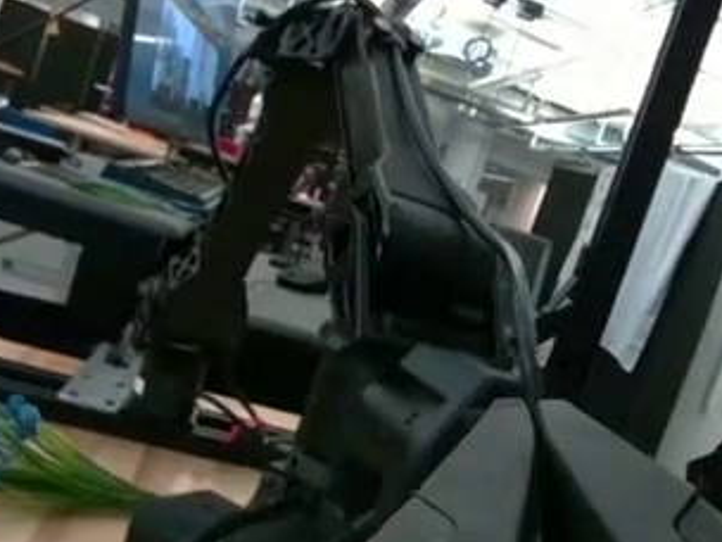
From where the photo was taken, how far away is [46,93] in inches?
216.90

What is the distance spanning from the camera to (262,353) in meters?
1.023

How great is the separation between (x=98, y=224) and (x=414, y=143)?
2.336ft

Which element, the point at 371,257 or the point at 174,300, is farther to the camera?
the point at 174,300

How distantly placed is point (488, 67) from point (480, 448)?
4778 mm

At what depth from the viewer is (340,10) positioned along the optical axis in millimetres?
474

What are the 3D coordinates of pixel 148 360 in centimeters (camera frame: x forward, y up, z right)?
(71.9, -8.1, -18.8)

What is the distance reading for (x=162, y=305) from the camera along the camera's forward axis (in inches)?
26.79

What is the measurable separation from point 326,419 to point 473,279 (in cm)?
8.9

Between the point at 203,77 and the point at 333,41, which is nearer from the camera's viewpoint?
the point at 333,41

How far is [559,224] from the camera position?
15.214 feet

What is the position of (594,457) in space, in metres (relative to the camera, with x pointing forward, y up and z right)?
(0.082, -0.021, 0.026)

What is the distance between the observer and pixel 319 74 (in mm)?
538

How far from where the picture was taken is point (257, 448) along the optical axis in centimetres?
72.0

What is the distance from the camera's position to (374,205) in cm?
33.7

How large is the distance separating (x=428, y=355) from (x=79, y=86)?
18.480 feet

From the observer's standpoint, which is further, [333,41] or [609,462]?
[333,41]

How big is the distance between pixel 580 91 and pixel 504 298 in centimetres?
454.2

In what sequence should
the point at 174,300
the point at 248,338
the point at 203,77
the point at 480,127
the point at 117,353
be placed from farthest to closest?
the point at 480,127 > the point at 203,77 > the point at 248,338 > the point at 117,353 > the point at 174,300

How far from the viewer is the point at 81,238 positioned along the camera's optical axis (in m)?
1.017

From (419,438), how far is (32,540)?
0.356m

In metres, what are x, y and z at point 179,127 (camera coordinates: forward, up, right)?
(1.198, 0.213, -0.265)

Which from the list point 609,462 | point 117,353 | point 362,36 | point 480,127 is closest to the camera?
point 609,462
